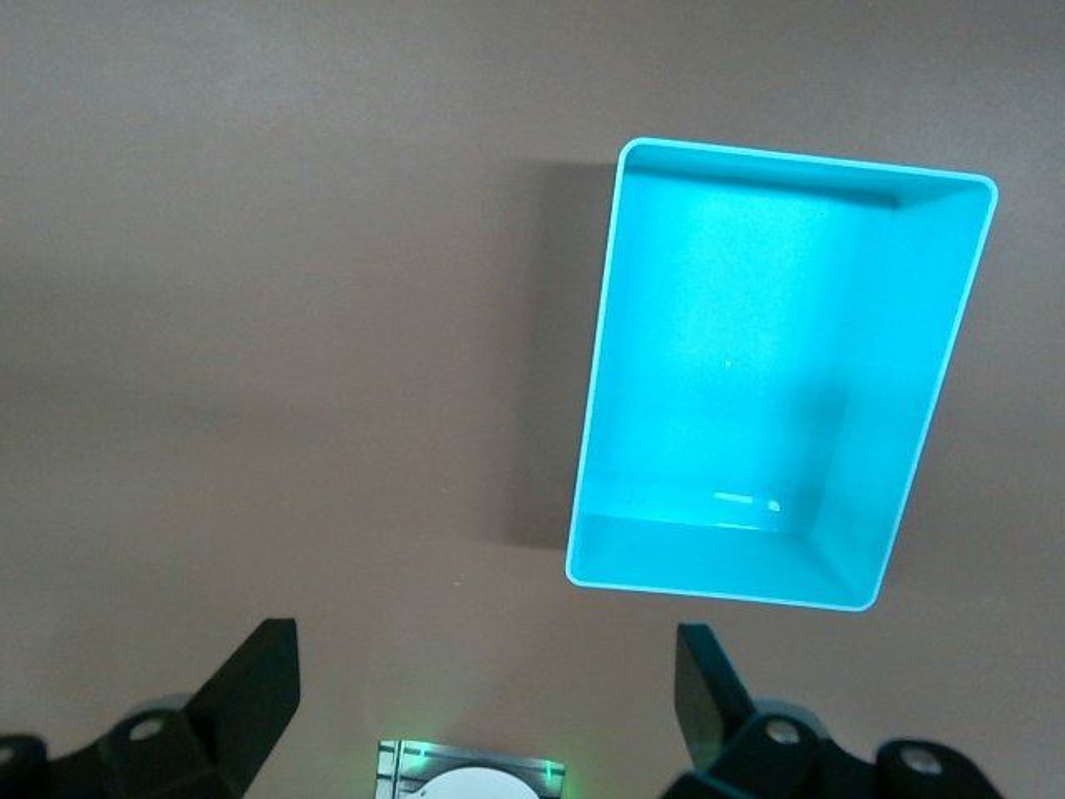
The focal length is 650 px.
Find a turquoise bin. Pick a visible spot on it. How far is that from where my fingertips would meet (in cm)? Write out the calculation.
Where the fingertips would meet: pixel (494, 636), depth ~ 16.4 cm
Turquoise bin: pixel (786, 292), depth ~ 52.2 cm
Ahead = object depth - fingertip depth = 52.2 - 16.4 = 35.8 cm
Right of the fingertips ~ 21.4 cm
Down from the fingertips ~ -14.9 cm
Straight-line distance = sqrt(ahead**2 + right**2 + down**2) = sqrt(35.8**2 + 21.4**2 + (-14.9)**2) = 44.3 cm
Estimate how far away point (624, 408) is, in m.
0.555
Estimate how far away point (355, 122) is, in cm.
49.1
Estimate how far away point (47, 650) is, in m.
0.643
